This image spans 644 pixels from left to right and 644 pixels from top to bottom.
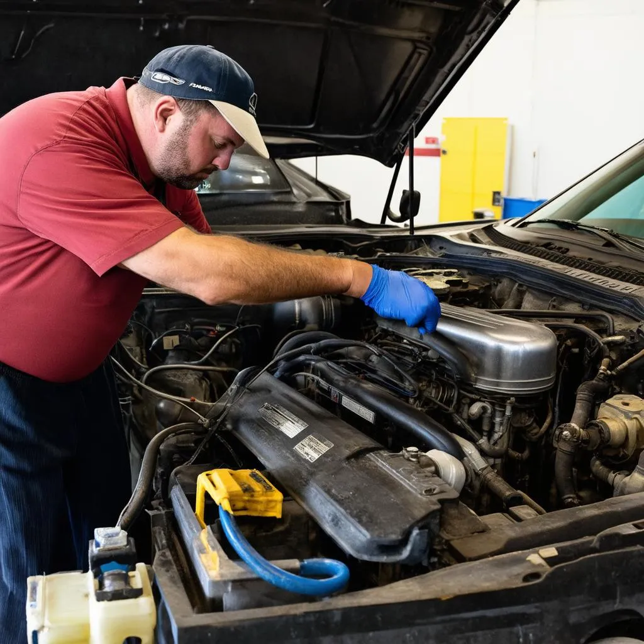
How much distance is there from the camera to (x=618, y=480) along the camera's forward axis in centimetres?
160

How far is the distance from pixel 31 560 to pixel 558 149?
796 cm

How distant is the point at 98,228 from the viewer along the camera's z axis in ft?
4.66

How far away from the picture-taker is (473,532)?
133 centimetres

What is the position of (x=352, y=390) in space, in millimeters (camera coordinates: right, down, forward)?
(80, 179, 1847)

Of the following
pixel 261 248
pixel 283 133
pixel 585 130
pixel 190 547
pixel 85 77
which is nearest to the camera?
pixel 190 547

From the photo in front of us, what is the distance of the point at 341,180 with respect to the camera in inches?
355

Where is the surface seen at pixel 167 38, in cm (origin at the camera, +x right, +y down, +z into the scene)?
(-55, -101, 251)

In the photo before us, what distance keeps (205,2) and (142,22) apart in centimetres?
24

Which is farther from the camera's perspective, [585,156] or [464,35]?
[585,156]

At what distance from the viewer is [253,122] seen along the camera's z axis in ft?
5.53

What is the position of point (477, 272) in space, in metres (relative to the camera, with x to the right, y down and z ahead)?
(0.55, -0.18, 2.49)

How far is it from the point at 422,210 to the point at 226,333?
7.18m

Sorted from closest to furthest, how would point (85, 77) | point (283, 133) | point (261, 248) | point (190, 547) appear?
point (190, 547) → point (261, 248) → point (85, 77) → point (283, 133)

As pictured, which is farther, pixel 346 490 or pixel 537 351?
pixel 537 351

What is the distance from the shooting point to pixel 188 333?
2518mm

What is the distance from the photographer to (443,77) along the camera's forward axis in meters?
2.85

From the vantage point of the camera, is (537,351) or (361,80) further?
(361,80)

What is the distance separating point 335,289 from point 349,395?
12.5 inches

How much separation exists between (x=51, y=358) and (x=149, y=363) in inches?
34.0

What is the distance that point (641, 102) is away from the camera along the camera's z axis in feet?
24.4

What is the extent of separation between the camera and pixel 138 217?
1431 mm

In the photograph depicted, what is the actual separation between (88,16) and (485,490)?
194 cm
